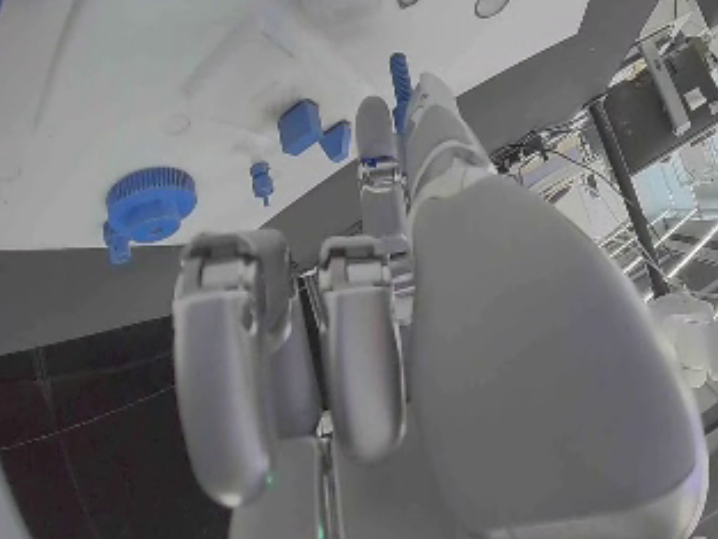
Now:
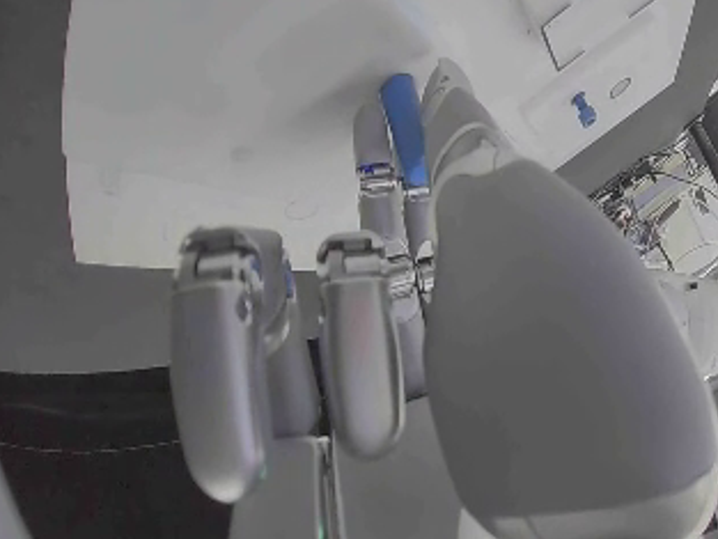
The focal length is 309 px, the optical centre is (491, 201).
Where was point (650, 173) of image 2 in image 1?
[541, 150]
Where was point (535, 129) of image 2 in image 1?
[346, 48]
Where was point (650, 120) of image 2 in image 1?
[544, 83]
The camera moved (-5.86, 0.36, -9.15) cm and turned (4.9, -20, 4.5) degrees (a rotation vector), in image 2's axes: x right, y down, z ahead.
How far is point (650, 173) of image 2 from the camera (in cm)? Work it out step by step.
Same point in image 1: (541, 150)
Lens distortion: too large to triangulate
Depth by eye ~ 64.4 cm
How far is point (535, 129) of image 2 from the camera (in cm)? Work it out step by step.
Same point in image 1: (346, 48)
Lens distortion: too large to triangulate
Depth by eye ~ 24.5 cm
